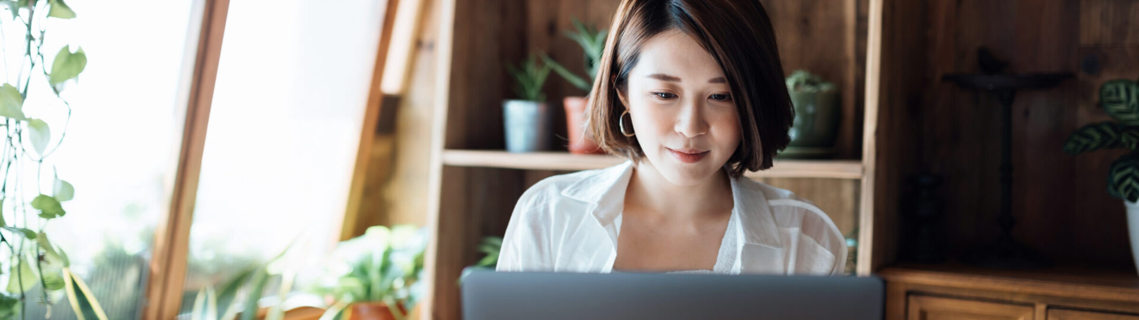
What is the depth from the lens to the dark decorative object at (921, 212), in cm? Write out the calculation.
Opposite edges: (924, 172), (923, 262)
True size across the view ≈ 21.0 cm
Apparent size = √((924 − 923)² + (262 − 172)²) = 90 px
Focal length ≈ 740 px
Distance = focal length × true size ÷ apparent size = 740 × 21.0 ÷ 90 = 172.7 cm
